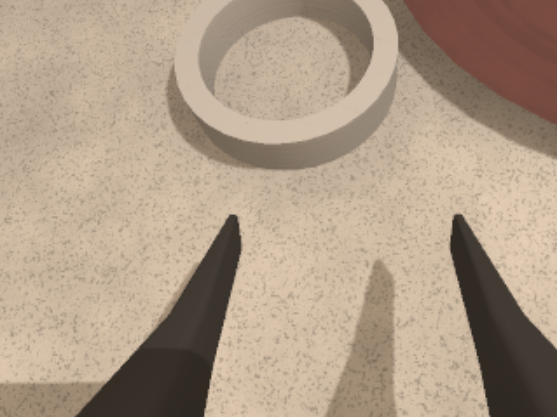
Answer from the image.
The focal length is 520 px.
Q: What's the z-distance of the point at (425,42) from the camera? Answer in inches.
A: roughly 9.2in
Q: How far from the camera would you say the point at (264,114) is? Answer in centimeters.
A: roughly 23.4cm
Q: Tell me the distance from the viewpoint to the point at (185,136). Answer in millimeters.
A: roughly 237mm
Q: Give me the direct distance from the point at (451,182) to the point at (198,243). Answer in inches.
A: roughly 4.2in
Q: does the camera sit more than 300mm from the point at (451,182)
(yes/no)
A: no
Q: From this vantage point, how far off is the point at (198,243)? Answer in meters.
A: roughly 0.216m
